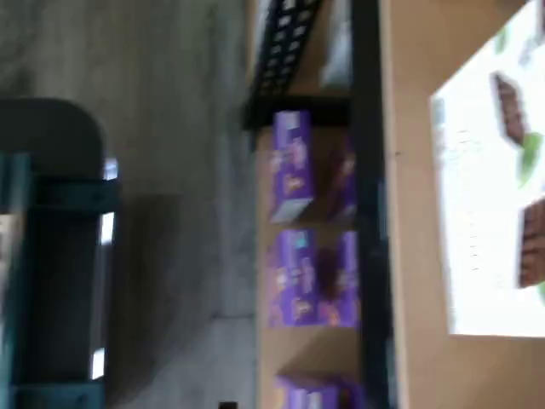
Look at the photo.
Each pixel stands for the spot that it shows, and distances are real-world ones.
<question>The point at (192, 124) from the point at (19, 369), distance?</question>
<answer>Just about 60.6 centimeters.</answer>
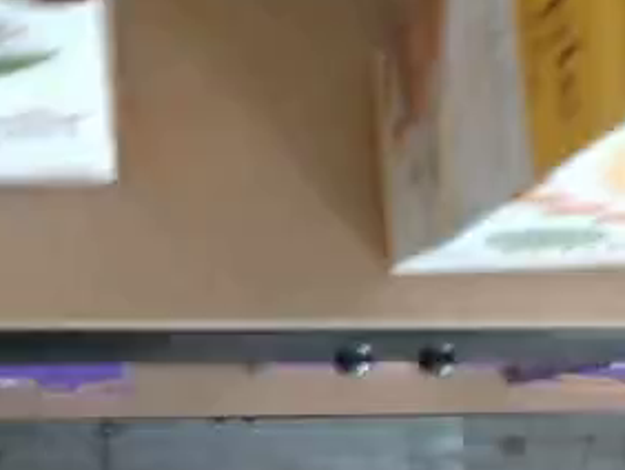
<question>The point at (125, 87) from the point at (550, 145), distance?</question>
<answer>Just about 12.6 centimeters.</answer>
